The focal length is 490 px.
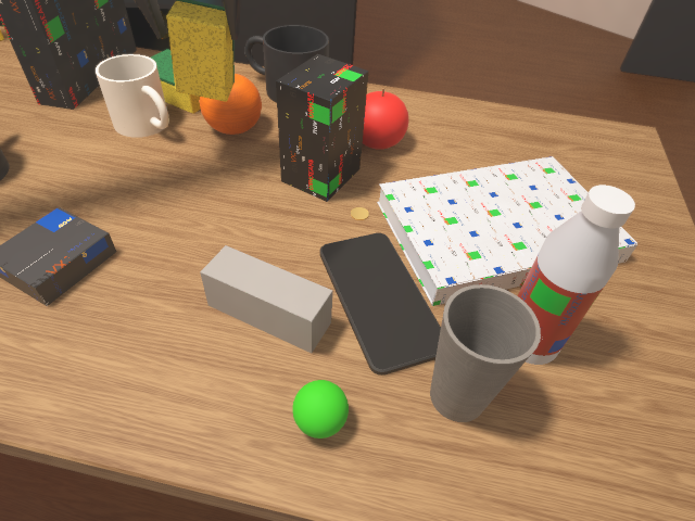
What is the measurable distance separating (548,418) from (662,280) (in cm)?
22.8

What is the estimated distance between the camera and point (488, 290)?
0.358 m

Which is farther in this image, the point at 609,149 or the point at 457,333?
the point at 609,149

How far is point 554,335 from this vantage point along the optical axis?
0.407 metres

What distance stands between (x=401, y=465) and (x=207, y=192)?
1.207ft

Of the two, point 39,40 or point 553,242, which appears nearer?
point 553,242

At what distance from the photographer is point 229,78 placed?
1.757ft

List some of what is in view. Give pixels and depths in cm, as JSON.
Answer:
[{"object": "bottle", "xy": [575, 268], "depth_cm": 35.4}, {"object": "phone", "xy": [381, 303], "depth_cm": 46.7}, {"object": "book", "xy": [482, 223], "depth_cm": 52.4}, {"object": "cup", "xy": [487, 334], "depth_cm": 38.6}]

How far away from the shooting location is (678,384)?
43.5cm

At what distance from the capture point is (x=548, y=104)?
2.143 m

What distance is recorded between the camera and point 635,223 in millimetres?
579

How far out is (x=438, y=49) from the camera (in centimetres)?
245.5

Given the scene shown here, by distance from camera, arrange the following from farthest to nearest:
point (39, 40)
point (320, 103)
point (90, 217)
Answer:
point (39, 40) → point (90, 217) → point (320, 103)

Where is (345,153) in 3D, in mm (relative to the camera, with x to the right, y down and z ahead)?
(-2, -122, 562)

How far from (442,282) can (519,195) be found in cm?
16.9

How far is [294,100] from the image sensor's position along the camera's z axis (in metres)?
0.502

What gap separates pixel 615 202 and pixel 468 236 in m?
0.186

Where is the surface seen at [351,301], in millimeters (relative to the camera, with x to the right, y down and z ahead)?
(4, 38, 467)
